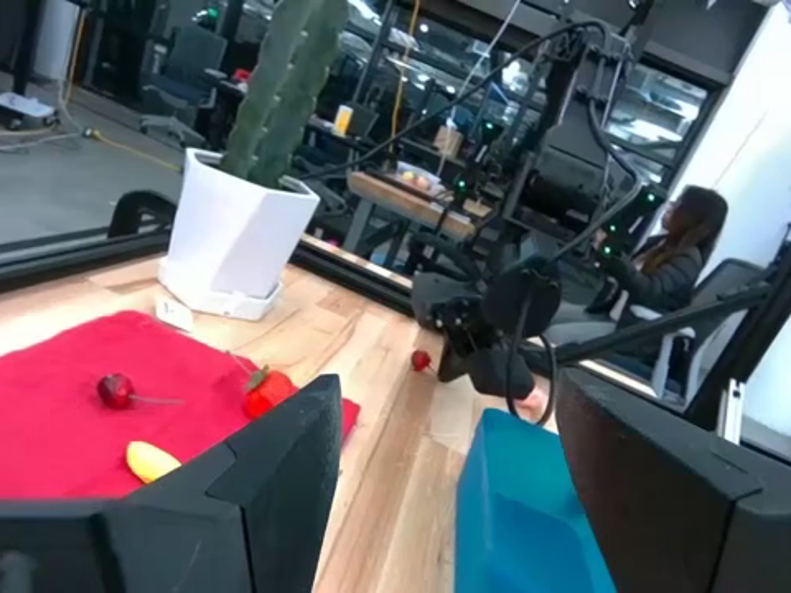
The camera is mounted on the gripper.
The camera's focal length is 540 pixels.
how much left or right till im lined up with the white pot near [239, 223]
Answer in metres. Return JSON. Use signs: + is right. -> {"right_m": -0.163}
